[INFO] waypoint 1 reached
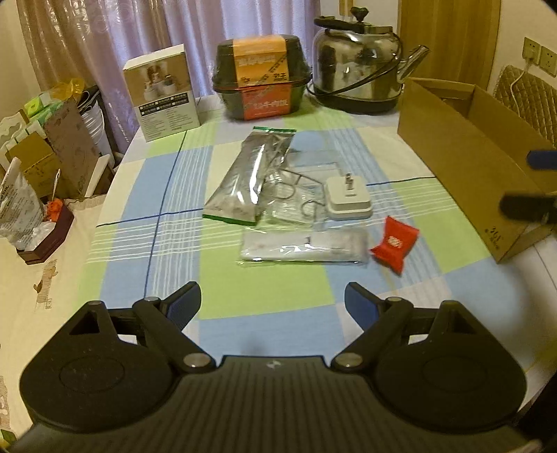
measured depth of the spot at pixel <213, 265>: 31.0 centimetres
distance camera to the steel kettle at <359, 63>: 45.5 centimetres
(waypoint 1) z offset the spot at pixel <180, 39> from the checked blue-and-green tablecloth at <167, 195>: 71.4 centimetres
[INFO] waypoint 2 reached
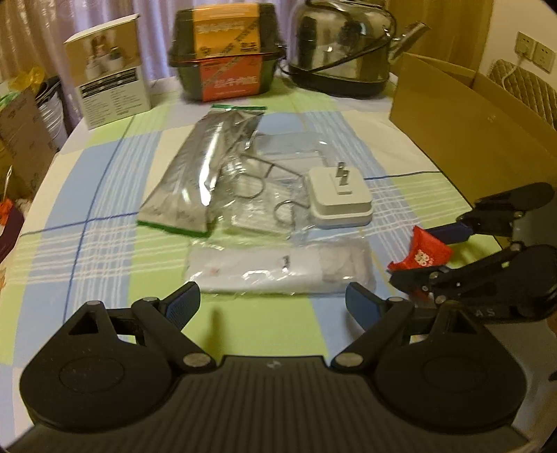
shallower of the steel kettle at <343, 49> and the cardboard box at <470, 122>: the cardboard box
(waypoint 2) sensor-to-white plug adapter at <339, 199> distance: 23.1 centimetres
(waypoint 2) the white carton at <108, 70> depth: 31.4 centimetres
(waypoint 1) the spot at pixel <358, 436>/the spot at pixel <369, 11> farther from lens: the spot at pixel <369, 11>
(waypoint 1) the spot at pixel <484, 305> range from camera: 23.0 centimetres
